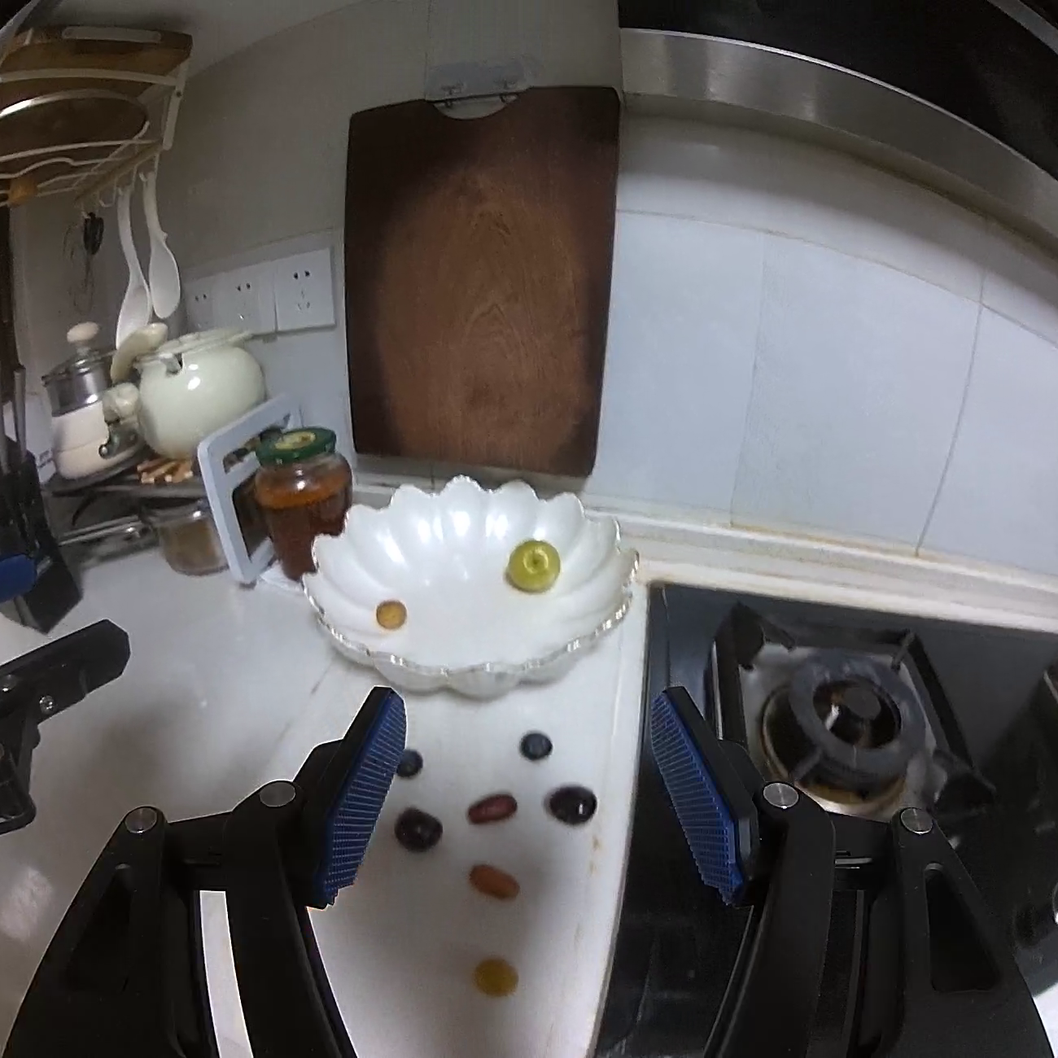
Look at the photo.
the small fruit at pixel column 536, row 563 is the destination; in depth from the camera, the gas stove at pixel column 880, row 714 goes farther
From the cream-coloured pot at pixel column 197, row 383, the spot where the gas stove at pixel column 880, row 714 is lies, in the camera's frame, 592 mm right, 291 mm down and 119 mm back.
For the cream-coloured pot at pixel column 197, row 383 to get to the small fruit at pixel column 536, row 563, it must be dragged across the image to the right.
